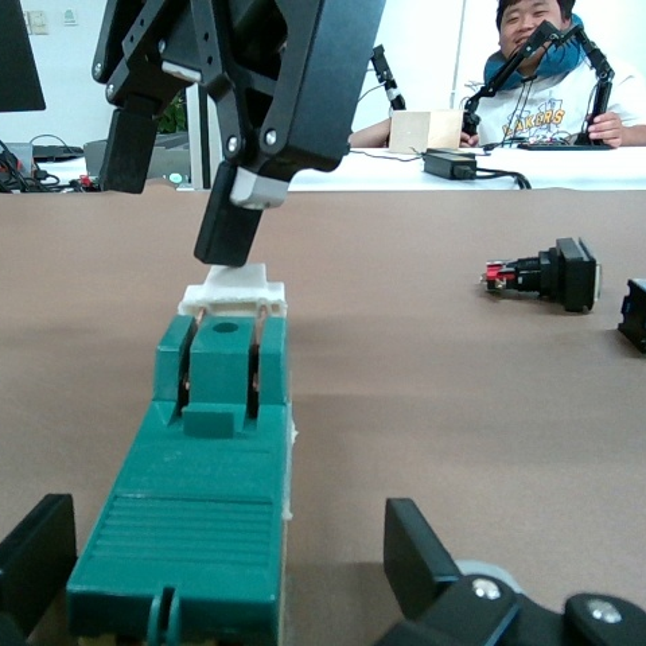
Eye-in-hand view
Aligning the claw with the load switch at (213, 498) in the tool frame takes 2 millimetres left and 25 millimetres up.
